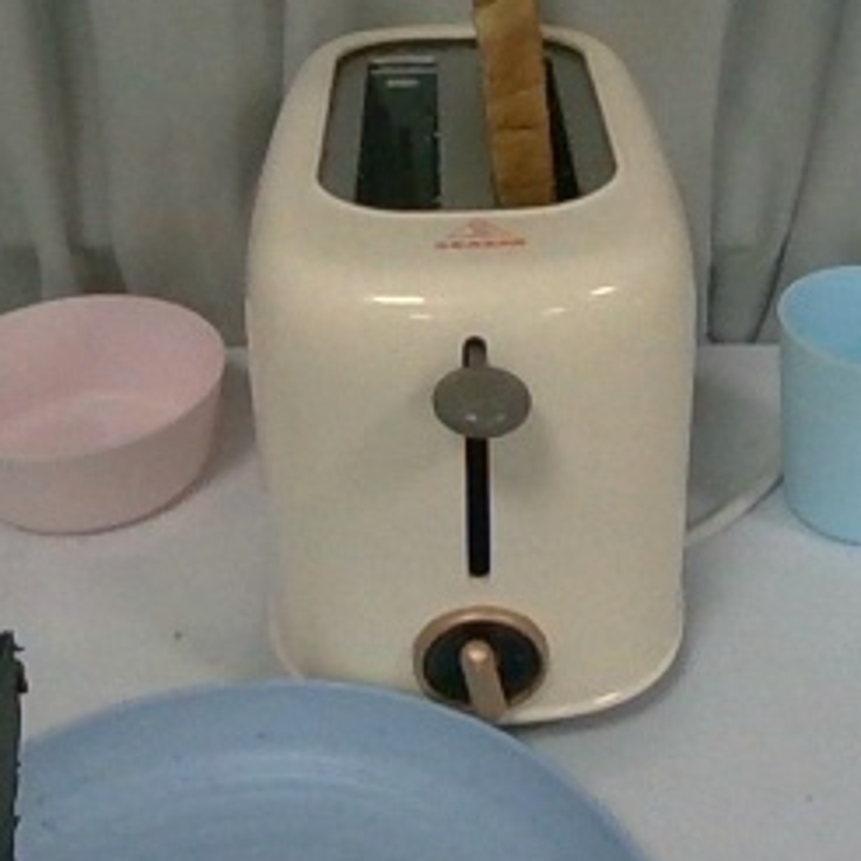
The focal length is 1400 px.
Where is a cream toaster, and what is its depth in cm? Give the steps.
Position in the image: (470, 365)
Endpoints: (255, 365), (692, 379)
Apparent size = sqrt((692 - 255)**2 + (379 - 365)**2) = 437 px
Physical size ~ 12.0 cm
Distance = focal length * physical size / apparent size = 1400 * 12.0 / 437 = 38.4 cm
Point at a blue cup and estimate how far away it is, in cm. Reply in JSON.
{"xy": [852, 453], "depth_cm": 48.8}
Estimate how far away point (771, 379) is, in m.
0.604
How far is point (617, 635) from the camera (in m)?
0.410
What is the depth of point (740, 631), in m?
0.473
